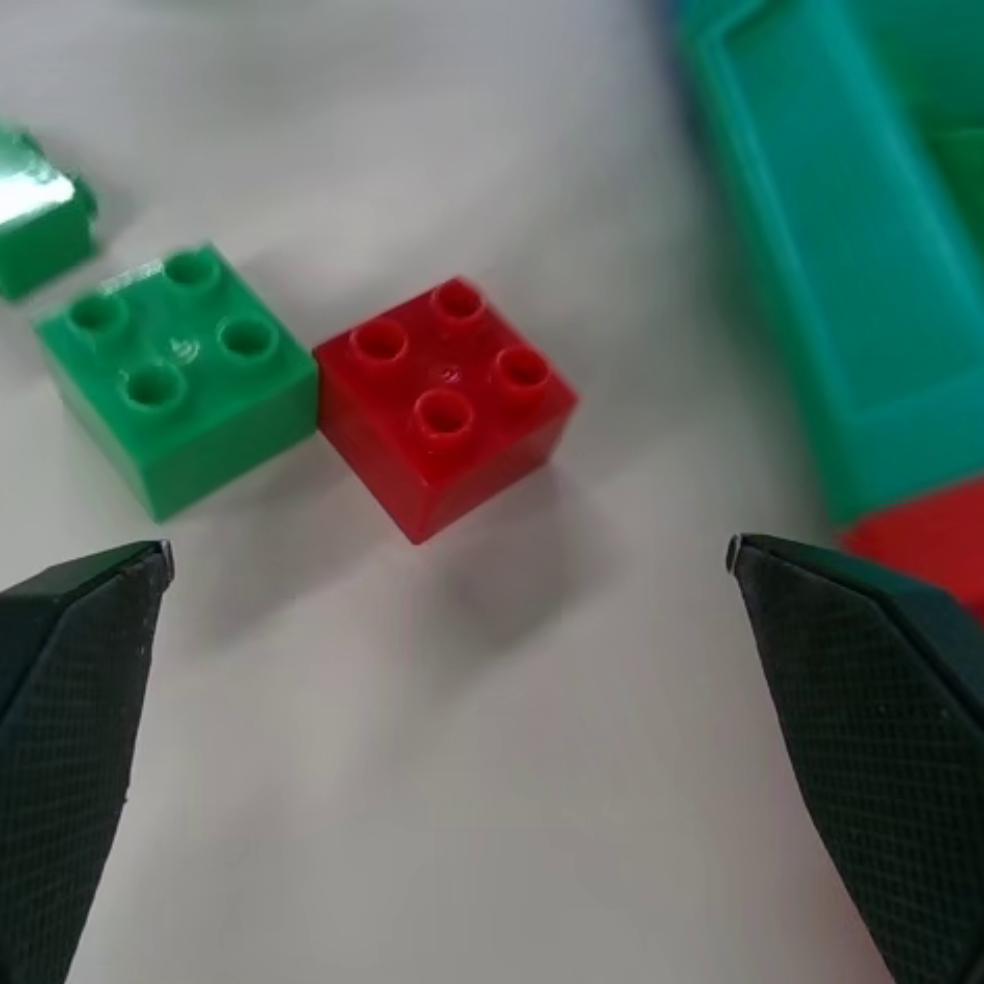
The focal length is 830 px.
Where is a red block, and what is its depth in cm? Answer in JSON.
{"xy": [439, 406], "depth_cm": 13.0}
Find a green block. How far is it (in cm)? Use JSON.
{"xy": [175, 369], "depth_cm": 12.4}
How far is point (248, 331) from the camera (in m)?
0.134
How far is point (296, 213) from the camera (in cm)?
17.5
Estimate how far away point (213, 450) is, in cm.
13.1
